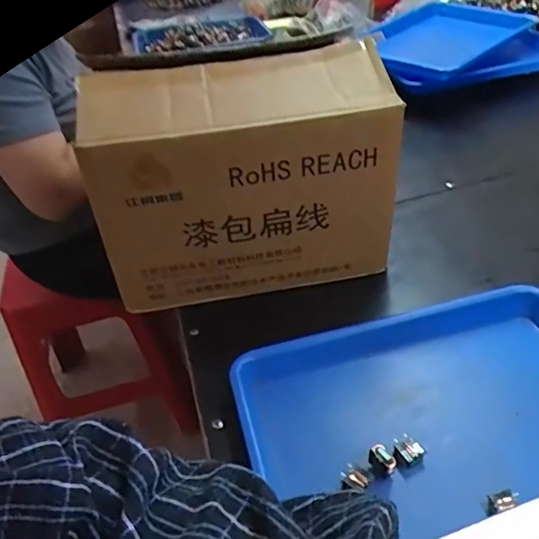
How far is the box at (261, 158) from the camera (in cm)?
59.3
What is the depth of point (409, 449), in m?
0.43
